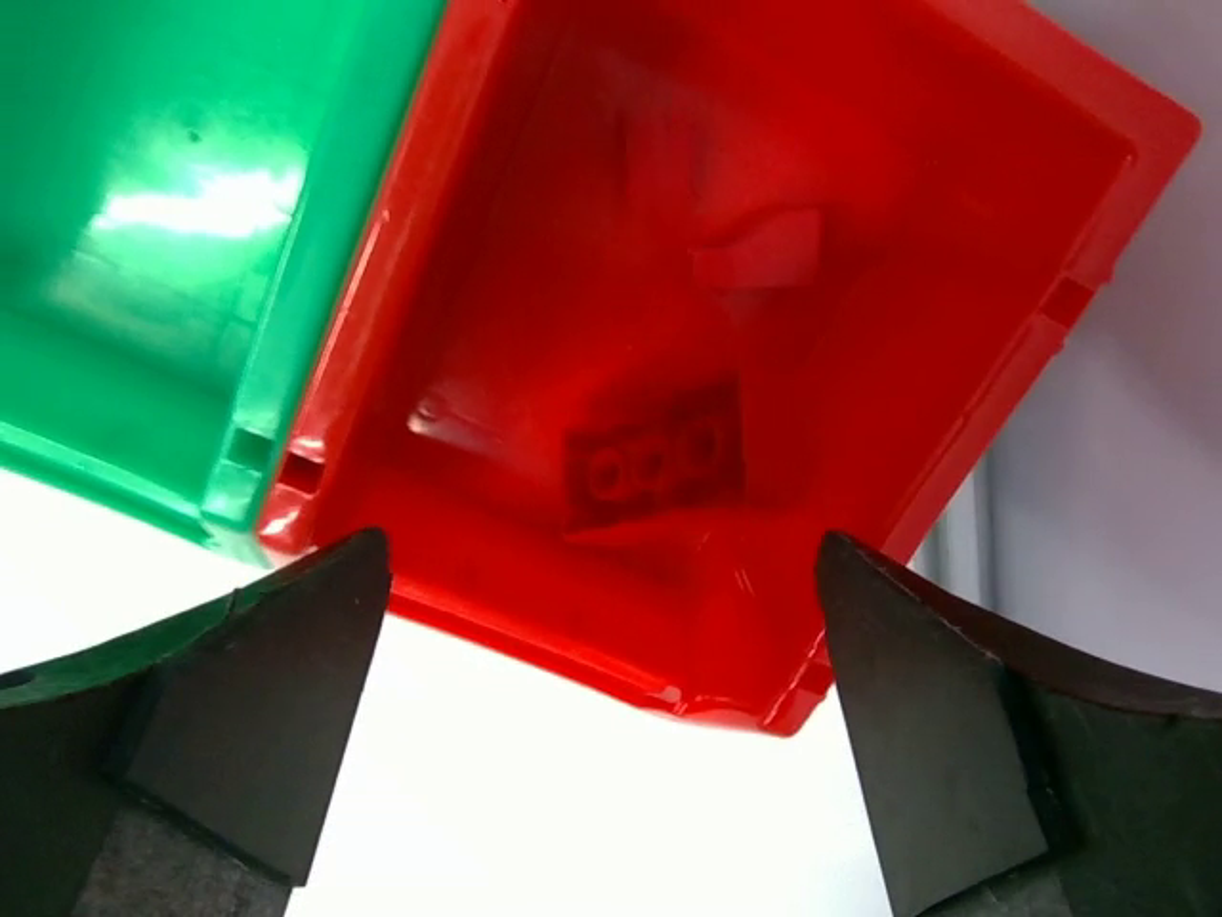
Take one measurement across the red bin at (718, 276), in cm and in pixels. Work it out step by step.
Real size ≈ 11.9 cm
Edge pixels: (384, 182), (1002, 420)
Apparent size = √((1002 − 384)² + (420 − 182)²) = 662 px
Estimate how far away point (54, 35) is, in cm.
17.4
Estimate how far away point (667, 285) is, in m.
0.202
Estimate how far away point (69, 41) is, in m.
0.175
